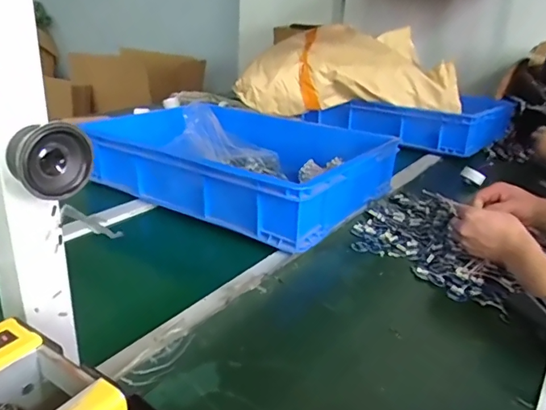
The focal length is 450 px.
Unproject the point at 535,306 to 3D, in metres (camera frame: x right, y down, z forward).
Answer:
(0.308, 0.119, 0.531)

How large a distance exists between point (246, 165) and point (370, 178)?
0.874 feet

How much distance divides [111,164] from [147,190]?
115 mm

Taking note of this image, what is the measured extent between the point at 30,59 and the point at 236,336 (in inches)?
13.93

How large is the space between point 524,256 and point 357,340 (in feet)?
0.86

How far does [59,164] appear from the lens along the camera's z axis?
1.088ft

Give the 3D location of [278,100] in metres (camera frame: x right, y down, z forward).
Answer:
(0.017, -0.317, 1.376)

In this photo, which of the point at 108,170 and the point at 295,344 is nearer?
the point at 295,344

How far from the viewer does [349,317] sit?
1.956 feet

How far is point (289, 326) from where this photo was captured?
559mm

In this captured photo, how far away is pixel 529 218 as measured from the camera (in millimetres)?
795

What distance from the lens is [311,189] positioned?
698mm

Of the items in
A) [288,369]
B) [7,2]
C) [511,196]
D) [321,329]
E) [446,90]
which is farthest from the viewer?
[446,90]

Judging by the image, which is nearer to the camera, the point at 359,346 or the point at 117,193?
the point at 359,346

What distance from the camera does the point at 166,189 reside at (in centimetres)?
86.8

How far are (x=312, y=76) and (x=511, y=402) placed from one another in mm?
1049

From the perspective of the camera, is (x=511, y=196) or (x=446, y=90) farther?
(x=446, y=90)

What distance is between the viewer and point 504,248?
63.0 centimetres

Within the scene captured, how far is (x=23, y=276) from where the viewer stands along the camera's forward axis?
353 mm

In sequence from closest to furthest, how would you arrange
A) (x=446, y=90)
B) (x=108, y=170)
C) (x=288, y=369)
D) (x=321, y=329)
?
(x=288, y=369)
(x=321, y=329)
(x=108, y=170)
(x=446, y=90)

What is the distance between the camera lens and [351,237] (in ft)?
2.60

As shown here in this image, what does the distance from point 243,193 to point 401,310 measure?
0.30 metres

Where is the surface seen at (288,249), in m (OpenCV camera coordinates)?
(0.024, 0.071, 0.724)
